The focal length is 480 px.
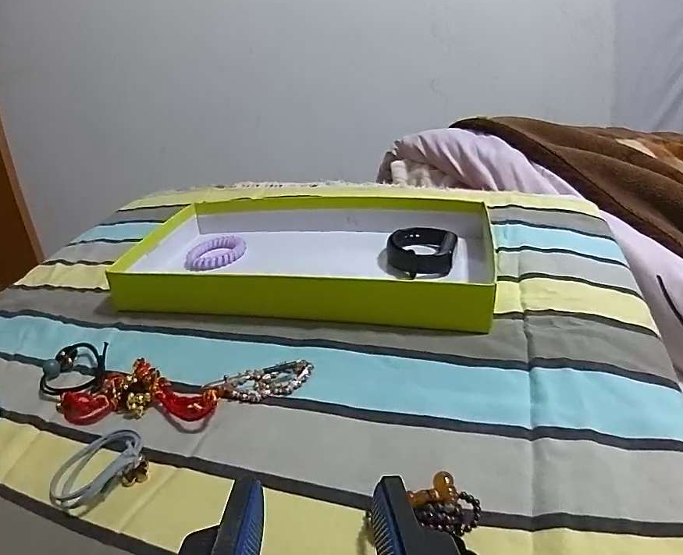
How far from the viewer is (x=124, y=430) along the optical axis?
224 millimetres

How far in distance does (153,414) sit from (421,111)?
4.626 feet

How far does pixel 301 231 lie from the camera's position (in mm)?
443

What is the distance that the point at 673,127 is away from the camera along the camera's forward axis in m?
1.719

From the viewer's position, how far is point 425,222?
0.414 meters

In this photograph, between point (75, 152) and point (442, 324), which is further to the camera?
point (75, 152)

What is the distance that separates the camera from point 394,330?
0.295m

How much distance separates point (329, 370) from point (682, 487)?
0.652 ft

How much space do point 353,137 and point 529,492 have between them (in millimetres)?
1375

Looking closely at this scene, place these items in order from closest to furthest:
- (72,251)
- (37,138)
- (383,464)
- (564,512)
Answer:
(564,512), (383,464), (72,251), (37,138)

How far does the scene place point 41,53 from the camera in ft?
3.561

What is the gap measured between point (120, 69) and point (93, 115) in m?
0.156

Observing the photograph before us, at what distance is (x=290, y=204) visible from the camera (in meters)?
0.441

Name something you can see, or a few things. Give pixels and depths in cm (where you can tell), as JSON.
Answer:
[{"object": "red-and-gold knot bracelet", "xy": [139, 397]}, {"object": "crystal bracelet", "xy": [272, 382]}, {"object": "purple coil tie", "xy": [218, 253]}, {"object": "lime-green box", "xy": [303, 300], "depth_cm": 30.2}, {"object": "black band", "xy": [421, 251]}, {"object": "brown bead bracelet", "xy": [439, 506]}]

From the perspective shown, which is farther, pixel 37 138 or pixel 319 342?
pixel 37 138

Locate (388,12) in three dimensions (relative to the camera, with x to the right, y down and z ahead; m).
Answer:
(0.148, -0.811, 1.297)

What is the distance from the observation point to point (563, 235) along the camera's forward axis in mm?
400

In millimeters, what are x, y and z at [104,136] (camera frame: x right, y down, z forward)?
(-675, -441, 1254)
